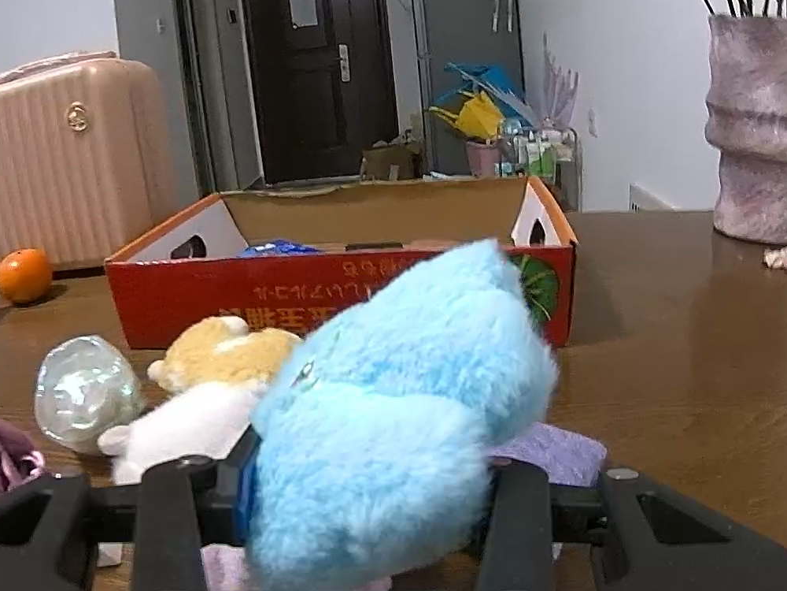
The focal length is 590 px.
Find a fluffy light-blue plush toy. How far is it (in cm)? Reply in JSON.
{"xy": [380, 423], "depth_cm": 9.8}
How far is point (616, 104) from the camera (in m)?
1.532
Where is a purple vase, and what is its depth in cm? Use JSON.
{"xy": [760, 99], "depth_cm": 45.5}
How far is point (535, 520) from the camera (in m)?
0.078
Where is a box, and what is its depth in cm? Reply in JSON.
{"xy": [183, 273], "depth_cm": 39.9}
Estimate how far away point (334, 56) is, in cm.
462.5
